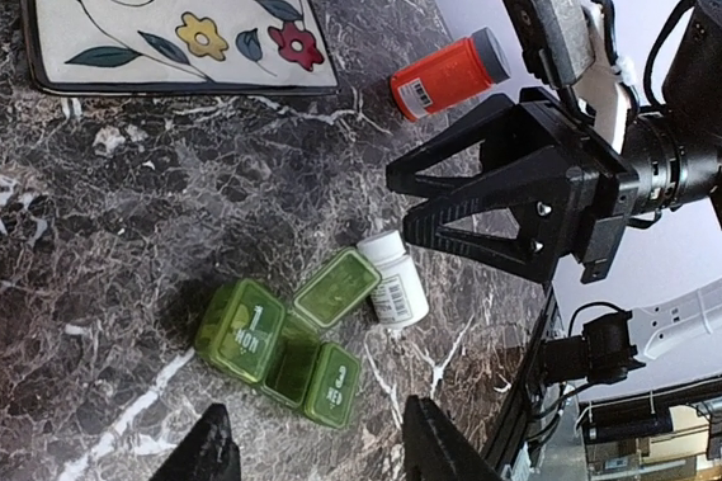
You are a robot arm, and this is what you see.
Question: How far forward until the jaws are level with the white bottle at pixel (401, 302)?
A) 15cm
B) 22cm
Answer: A

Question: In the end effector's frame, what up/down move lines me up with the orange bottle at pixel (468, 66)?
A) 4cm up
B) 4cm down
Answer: A

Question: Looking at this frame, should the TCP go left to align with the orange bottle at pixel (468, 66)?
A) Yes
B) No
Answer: B

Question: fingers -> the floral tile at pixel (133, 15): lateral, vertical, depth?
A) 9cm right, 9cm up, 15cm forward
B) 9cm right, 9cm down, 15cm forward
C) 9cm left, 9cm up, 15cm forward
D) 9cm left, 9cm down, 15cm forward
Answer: C

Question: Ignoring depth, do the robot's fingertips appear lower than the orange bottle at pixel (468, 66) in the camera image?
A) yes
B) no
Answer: A

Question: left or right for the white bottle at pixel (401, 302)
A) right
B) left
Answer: A

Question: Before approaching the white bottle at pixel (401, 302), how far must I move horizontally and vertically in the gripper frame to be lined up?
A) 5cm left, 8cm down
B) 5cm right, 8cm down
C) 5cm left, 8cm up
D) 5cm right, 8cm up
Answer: B

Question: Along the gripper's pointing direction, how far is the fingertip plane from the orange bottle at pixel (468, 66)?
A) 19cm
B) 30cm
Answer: B

